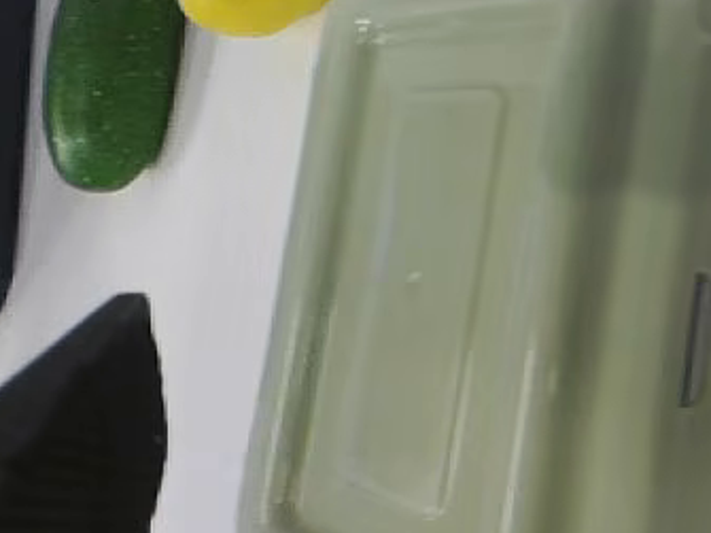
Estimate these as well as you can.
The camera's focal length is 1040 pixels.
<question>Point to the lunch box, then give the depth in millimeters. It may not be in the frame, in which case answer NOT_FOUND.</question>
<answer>column 521, row 204, 155 mm</answer>
